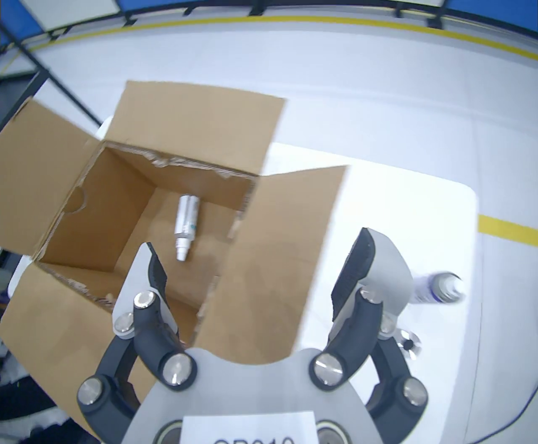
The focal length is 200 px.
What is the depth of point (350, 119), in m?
1.25
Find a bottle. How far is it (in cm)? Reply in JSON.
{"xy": [187, 208], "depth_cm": 42.1}
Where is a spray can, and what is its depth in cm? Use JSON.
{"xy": [443, 287], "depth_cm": 25.2}
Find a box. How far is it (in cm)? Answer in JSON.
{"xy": [81, 202], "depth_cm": 33.4}
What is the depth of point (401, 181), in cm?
41.3
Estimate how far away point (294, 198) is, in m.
0.23
